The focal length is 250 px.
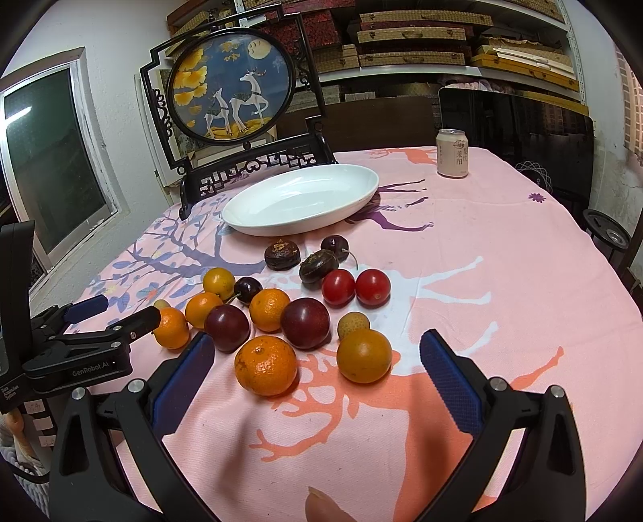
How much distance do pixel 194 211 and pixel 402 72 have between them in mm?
1112

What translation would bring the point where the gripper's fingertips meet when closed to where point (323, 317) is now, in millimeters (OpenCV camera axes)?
(3, 4, 51)

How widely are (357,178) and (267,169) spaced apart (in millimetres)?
268

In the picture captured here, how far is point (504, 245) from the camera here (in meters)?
0.225

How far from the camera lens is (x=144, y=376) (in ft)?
0.597

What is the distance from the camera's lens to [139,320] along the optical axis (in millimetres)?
142

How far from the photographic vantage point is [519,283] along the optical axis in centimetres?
18.1

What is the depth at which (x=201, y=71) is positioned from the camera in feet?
1.294

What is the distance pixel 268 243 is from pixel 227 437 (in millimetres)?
246

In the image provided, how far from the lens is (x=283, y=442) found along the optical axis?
0.416ft

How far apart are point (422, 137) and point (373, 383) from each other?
1.203m

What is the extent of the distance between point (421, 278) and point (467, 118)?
1.061 metres

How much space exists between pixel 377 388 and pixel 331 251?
0.138 metres

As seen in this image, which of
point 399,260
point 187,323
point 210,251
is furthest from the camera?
point 210,251

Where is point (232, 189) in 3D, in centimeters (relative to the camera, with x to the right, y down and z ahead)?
(-21.4, -18.2, 57.5)

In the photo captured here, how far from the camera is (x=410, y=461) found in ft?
0.335

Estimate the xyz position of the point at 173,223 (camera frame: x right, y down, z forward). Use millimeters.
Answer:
(-349, -94, 517)

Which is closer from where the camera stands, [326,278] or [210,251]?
[326,278]

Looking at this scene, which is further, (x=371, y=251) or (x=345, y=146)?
(x=345, y=146)

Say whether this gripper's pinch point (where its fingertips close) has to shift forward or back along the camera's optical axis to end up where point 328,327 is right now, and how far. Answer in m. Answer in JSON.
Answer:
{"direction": "forward", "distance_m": 0.053}

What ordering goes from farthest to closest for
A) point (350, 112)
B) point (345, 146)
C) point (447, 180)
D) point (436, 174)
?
1. point (345, 146)
2. point (350, 112)
3. point (436, 174)
4. point (447, 180)

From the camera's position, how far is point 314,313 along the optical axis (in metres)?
0.179

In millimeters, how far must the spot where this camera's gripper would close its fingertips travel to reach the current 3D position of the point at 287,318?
57

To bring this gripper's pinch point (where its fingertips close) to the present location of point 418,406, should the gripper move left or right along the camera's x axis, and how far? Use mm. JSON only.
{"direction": "right", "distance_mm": 63}

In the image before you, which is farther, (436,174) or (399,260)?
(436,174)

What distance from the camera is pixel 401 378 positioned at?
0.494 feet

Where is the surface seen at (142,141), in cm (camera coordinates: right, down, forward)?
(-103.8, -71.2, 105.9)
